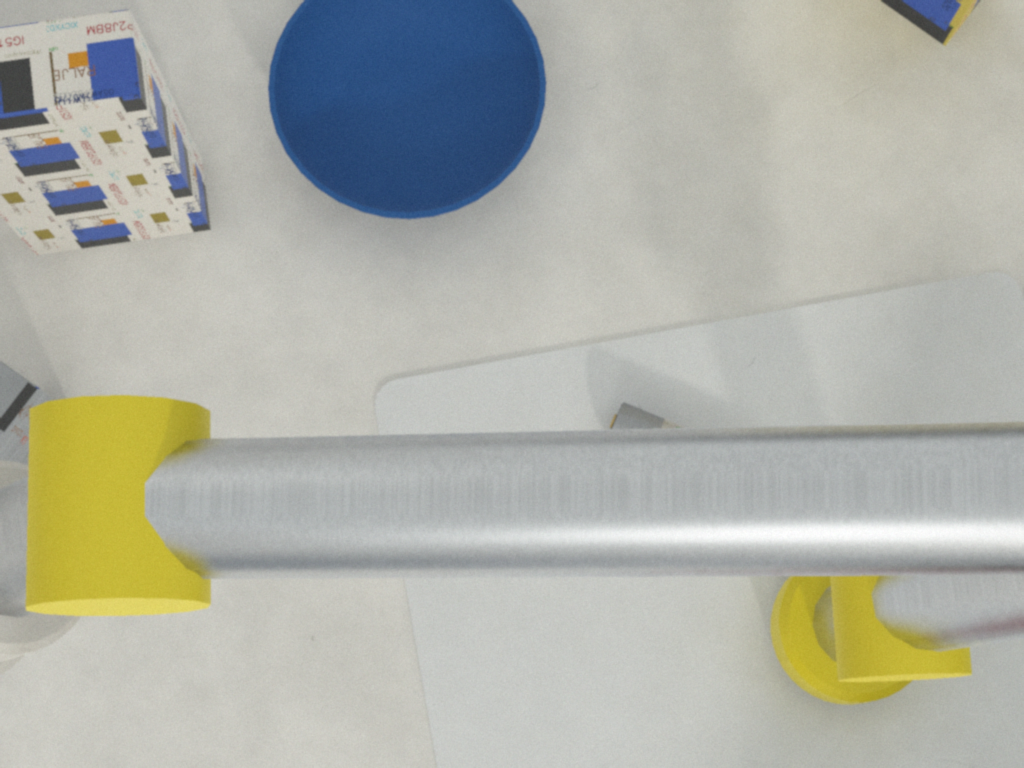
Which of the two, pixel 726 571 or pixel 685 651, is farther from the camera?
pixel 685 651

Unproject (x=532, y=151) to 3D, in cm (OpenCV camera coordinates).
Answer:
(1.0, -11.8, 91.3)

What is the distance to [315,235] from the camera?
90.3 centimetres

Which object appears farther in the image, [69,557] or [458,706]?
[458,706]

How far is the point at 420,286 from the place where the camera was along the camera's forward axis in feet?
2.946

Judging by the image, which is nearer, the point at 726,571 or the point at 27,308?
the point at 726,571

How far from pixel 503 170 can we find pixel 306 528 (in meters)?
0.402

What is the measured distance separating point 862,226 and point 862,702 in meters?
0.240

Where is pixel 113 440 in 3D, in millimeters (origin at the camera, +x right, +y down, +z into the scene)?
(-115, 16, 521)

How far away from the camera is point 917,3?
0.908 m

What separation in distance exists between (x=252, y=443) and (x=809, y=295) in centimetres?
43.8

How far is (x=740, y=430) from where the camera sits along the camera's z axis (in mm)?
498

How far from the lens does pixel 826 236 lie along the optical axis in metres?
0.905

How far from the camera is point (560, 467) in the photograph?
497 millimetres

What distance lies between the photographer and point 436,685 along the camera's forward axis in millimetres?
854

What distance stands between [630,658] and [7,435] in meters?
0.307

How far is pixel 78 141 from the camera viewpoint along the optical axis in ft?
2.501
